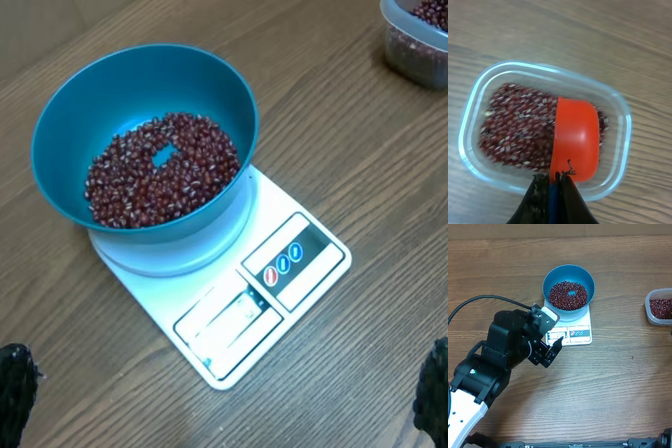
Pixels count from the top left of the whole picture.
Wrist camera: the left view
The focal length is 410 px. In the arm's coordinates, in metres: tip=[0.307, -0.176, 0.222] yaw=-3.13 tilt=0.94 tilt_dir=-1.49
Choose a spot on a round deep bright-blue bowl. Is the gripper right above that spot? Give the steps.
Round deep bright-blue bowl: pixel (70, 124)
Going straight down, the gripper lands at: (260, 415)
Gap right in the picture ≈ -0.146 m
Gap up in the picture ≈ 0.211 m
Picture right, in the arm's axes = (cos(yaw), sin(yaw)) = (cos(-3.13), sin(-3.13)) = (-1.000, -0.012)
Picture up, in the arm's axes = (-sin(yaw), cos(yaw)) = (0.012, -1.000)
Move = gap right · picture right + gap up · picture up = -0.146 · (-1.000, -0.012) + 0.211 · (0.012, -1.000) = (0.149, -0.209) m
Target = tip + move = (0.307, -0.176) + (0.149, -0.209) = (0.456, -0.385) m
Distance to move = √(0.149² + (-0.209)²) = 0.257 m
Lined up (within 0.02 m)? 0.257 ≥ 0.02, so no
